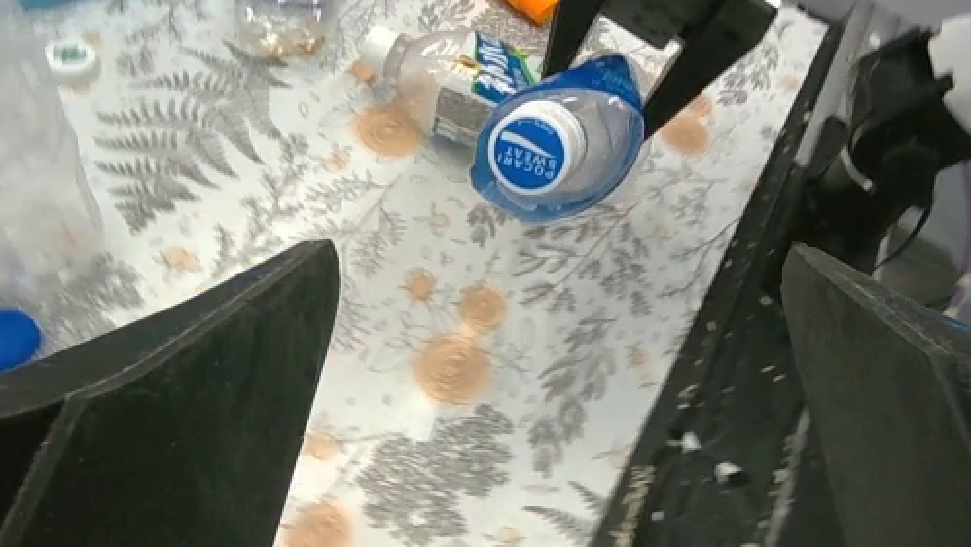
Question: Which has less clearance from the photo's bottom edge, the blue cap near [2, 339] or the white cap near [516, 178]?
Answer: the blue cap

Question: If the robot turned its wrist camera as little as possible so that the blue cap near [2, 339] ended up dead centre, would it turn right or left?
Answer: left

Question: To reach the blue cap near [2, 339] starting at the white cap near [516, 178], which would be the wrong way to move in the image, right or left?
Answer: right

